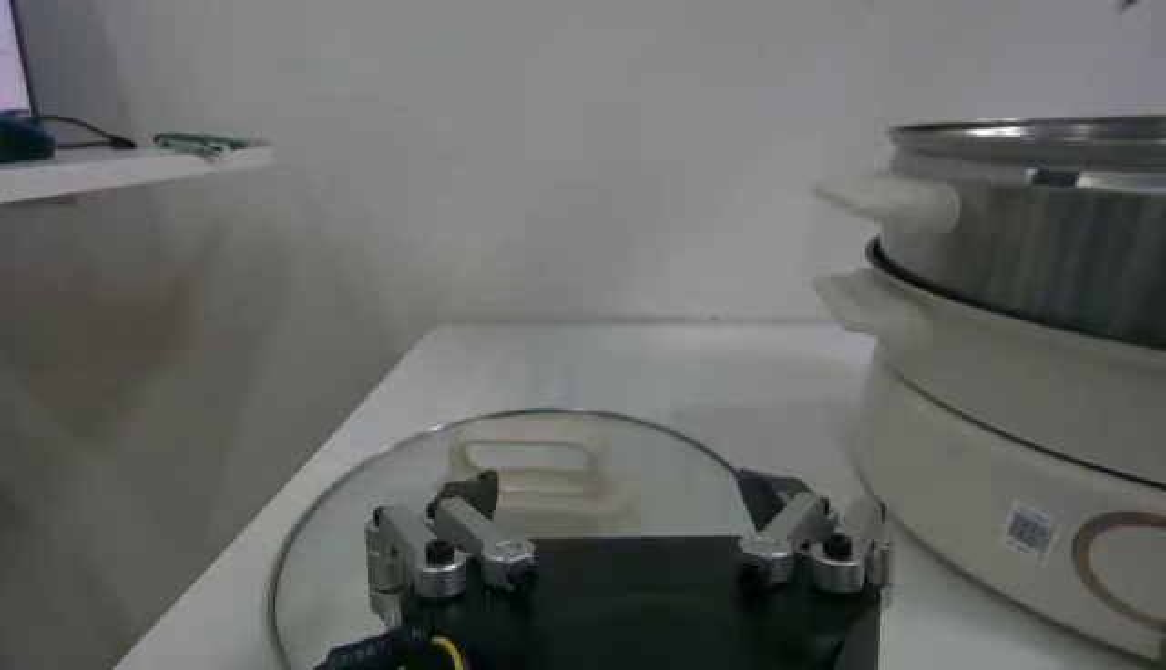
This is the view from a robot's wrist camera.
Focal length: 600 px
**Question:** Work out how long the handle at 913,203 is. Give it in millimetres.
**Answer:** Somewhere around 76 mm.

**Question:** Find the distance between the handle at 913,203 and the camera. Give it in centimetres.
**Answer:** Looks like 27.6 cm.

